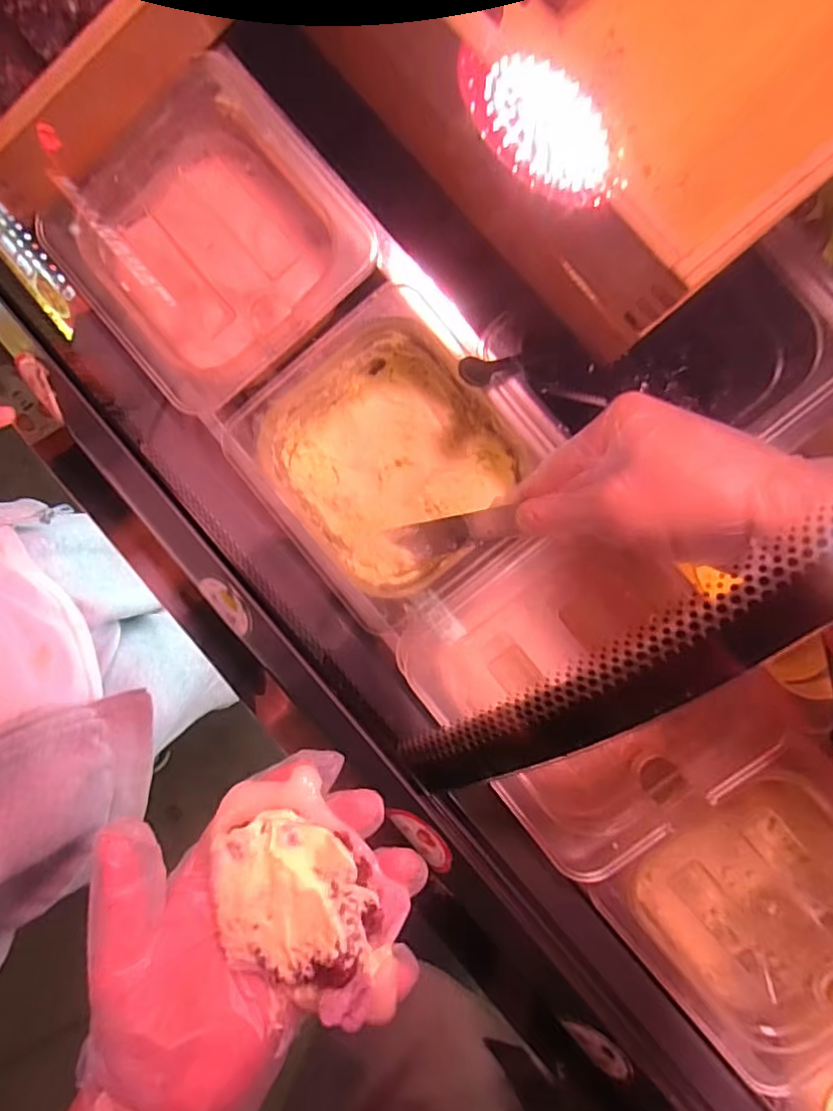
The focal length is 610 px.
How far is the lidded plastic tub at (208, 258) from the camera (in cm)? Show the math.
Opposite edges: (133, 128), (310, 338)
True size ≈ 18.0 cm
Apparent size = √((310 - 133)² + (338 - 128)²) = 275 px
Distance from the camera = focal length · true size / apparent size = 610 · 18.0 / 275 = 39.9 cm
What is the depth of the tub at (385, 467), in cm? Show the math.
Opposite edges: (275, 374), (459, 584)
True size ≈ 18.7 cm
Apparent size = √((459 - 275)² + (584 - 374)²) = 279 px
Distance from the camera = focal length · true size / apparent size = 610 · 18.7 / 279 = 40.9 cm
